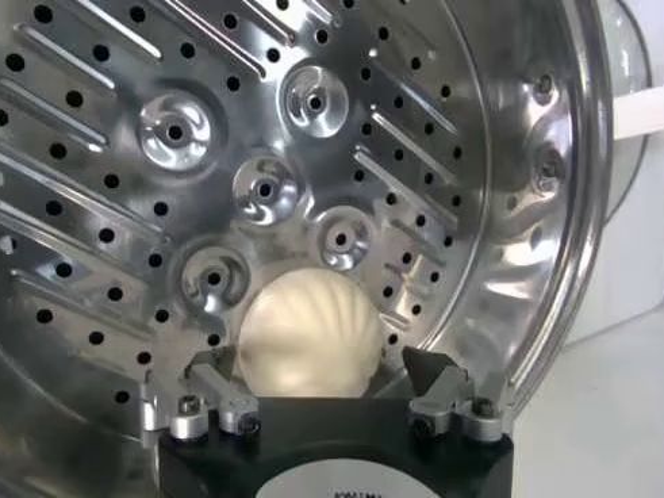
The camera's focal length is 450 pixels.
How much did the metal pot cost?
The photo can't tell me that.
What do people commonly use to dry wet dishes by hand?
A dish towel.
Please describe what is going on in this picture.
A gripper with two open jaws is positioned at a pale, rounded item with ridges, which looks like a bun. The item sits in a round, shiny metal steamer whose base has many holes and raised ridges. Part of a white surface shows outside the rim on the right.
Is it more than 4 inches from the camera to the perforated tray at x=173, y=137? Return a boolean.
true
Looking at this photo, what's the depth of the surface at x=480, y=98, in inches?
10.3 inches
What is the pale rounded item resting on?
A shiny metal surface with holes.
